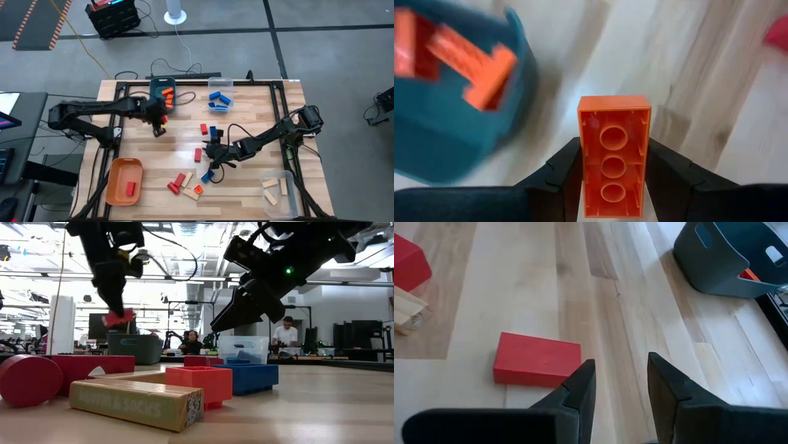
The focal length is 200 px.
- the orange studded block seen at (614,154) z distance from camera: 95 mm.
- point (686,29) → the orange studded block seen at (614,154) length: 194 mm.
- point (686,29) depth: 221 mm.
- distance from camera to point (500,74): 192 mm.
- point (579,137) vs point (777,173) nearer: Point (579,137).
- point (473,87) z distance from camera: 192 mm.
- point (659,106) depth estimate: 219 mm.
